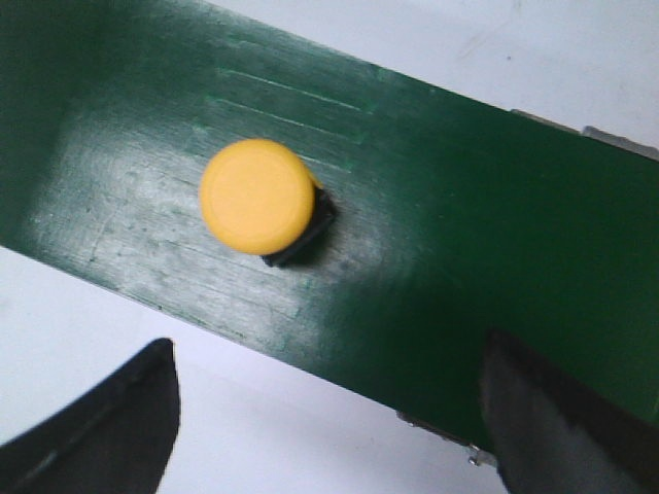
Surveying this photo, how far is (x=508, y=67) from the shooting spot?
311 mm

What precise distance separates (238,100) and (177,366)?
0.536ft

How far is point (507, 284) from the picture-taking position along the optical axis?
229 millimetres

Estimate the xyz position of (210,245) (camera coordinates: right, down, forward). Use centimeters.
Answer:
(-5.4, 0.5, 23.7)

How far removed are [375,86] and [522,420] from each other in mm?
179

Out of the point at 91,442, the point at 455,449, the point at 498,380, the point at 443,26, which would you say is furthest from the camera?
the point at 443,26

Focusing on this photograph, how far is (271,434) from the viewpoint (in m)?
0.297

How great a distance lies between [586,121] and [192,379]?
28.0 centimetres

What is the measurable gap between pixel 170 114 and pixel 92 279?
0.086 metres

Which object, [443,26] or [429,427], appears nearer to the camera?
[429,427]

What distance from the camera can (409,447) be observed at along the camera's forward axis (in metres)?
0.294

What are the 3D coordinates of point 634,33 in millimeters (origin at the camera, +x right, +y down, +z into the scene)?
(187, -122, 309)

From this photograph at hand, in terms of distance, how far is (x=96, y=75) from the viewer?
248 millimetres

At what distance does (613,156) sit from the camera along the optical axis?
0.758ft

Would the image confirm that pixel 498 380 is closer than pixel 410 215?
Yes

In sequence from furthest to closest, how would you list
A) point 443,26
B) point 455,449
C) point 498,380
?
point 443,26
point 455,449
point 498,380

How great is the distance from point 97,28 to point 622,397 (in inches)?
11.70

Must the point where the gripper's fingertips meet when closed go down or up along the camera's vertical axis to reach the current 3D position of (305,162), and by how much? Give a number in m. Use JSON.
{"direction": "up", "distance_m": 0.066}

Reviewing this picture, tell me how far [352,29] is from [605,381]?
0.785 ft

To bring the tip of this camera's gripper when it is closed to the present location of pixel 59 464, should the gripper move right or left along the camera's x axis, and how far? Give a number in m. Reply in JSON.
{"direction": "left", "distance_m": 0.038}

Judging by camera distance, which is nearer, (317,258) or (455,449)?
(317,258)

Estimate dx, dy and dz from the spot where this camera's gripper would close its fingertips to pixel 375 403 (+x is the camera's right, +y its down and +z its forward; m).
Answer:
(0.026, 0.066, 0.179)

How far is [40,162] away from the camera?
9.71 inches

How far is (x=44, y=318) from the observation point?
314mm

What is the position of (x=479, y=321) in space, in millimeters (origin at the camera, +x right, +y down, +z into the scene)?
(69, 39, 228)

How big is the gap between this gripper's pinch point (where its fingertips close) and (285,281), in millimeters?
120

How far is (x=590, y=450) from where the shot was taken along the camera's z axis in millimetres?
72
